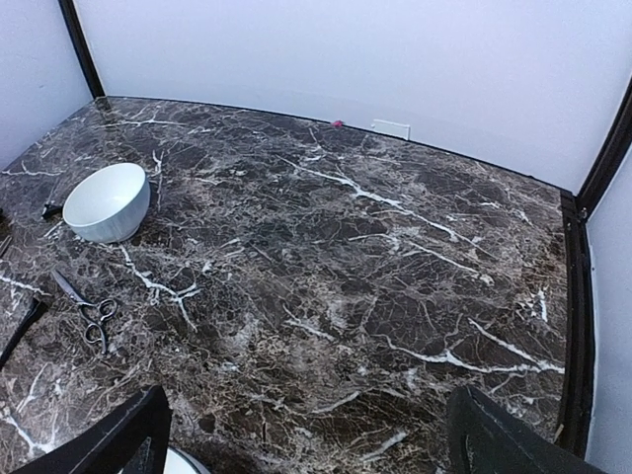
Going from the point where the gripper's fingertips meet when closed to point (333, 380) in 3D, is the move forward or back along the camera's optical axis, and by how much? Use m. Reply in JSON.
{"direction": "forward", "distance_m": 0.177}

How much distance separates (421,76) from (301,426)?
474 mm

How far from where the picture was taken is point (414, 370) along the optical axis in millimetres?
270

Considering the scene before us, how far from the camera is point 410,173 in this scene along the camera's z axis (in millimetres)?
446

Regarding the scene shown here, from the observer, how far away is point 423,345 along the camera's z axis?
285mm

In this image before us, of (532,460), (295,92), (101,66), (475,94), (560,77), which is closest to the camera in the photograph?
(532,460)

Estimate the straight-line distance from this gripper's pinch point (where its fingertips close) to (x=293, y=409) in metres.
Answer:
0.185

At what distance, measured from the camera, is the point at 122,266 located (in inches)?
14.49

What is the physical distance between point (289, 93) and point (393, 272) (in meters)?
0.397

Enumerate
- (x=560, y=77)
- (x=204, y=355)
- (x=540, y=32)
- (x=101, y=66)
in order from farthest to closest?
(x=101, y=66)
(x=560, y=77)
(x=540, y=32)
(x=204, y=355)

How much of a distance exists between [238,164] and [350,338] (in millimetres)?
306

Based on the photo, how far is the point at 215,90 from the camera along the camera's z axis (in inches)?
25.28

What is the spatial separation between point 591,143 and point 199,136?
63.7 cm

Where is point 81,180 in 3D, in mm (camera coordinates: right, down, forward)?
(-399, -102, 502)

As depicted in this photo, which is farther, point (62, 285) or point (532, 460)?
point (62, 285)

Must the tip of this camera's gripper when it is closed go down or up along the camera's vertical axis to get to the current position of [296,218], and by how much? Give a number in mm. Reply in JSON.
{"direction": "up", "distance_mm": 75}

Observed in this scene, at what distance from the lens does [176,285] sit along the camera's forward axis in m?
0.345

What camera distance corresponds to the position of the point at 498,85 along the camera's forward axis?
39.6 cm

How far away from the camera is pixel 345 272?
13.62 inches

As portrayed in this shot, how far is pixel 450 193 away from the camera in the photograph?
0.417 meters

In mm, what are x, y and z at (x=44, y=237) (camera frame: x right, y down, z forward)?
(-403, -1, 414)

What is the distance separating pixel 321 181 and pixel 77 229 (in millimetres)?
314

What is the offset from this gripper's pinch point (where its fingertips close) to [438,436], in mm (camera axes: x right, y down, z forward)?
(107, 109, 134)

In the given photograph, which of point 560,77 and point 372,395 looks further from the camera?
point 560,77

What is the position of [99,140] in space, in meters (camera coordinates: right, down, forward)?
(-0.431, -0.201, 0.592)

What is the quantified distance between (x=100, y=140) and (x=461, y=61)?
676 millimetres

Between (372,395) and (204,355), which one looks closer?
(372,395)
